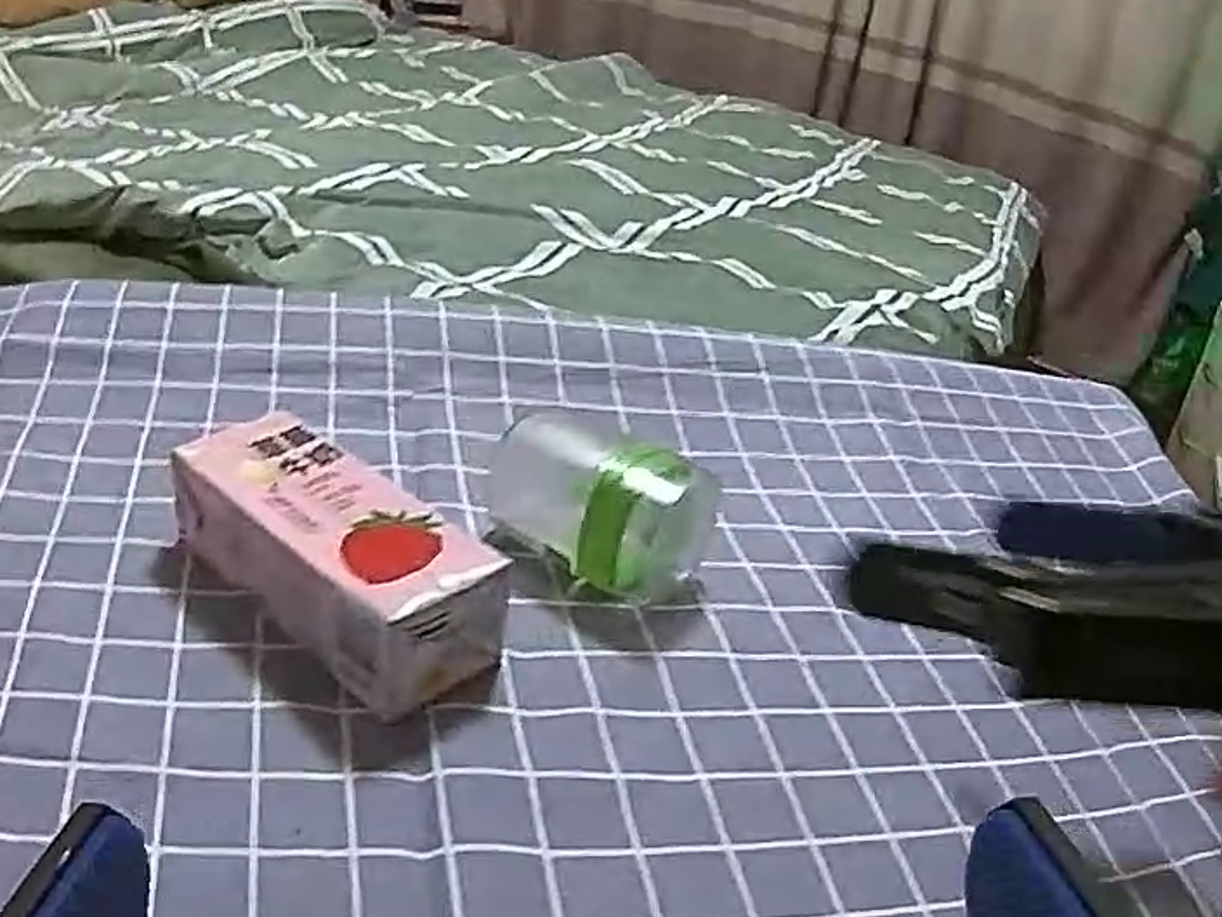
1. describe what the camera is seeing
A pink carton and a clear container with a green band sit on a checked cloth, with gripper parts at the edges and green bedding behind.
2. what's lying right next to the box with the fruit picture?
A clear container with a green band is next to it.
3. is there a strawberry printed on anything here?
Yes, on the pink carton.
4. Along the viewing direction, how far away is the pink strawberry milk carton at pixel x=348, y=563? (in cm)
30.6 cm
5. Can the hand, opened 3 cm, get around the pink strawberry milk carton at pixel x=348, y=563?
No
